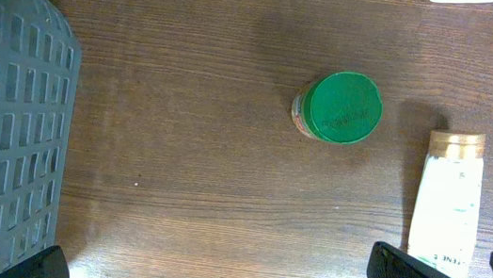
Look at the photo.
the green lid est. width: 2.7 inches
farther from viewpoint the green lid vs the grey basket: the green lid
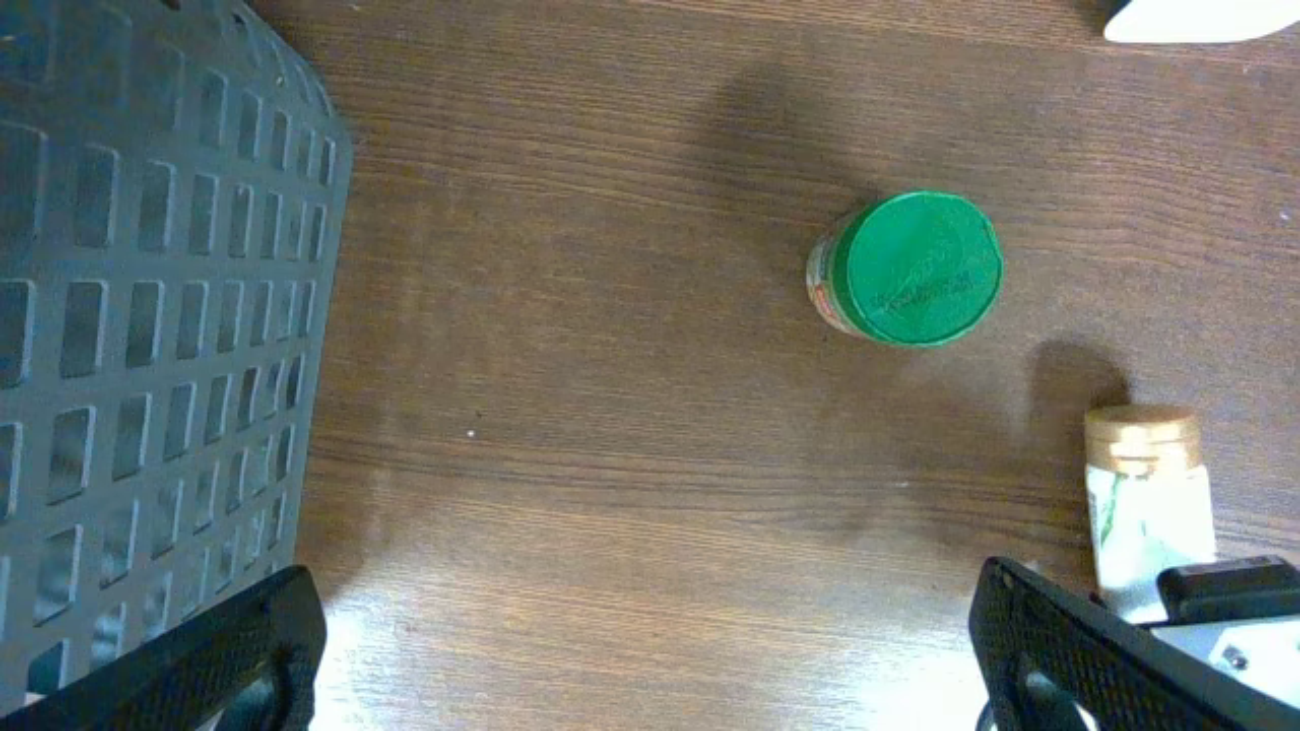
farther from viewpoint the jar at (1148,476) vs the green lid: the jar
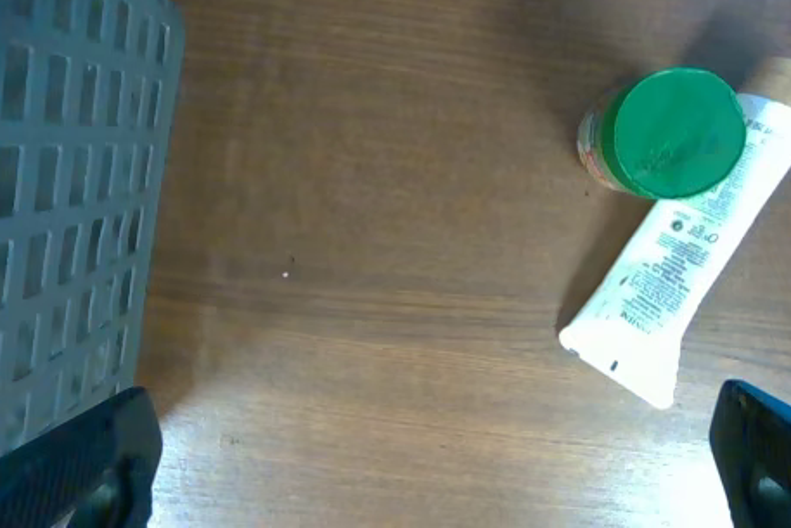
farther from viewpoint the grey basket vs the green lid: the green lid
